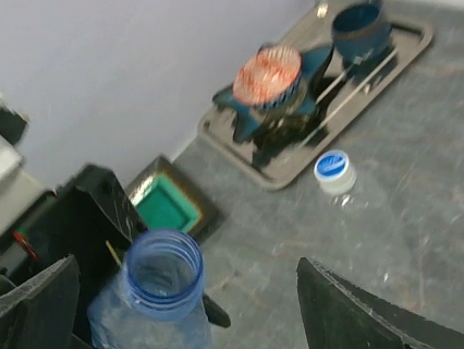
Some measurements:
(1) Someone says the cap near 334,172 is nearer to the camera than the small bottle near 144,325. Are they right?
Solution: no
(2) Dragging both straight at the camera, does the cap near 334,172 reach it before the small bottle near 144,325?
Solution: no
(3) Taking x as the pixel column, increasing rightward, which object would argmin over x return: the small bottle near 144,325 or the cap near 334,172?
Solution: the small bottle
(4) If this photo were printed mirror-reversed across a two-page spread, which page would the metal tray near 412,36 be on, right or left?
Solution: left
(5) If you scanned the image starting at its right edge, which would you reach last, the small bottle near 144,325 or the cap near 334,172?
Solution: the small bottle
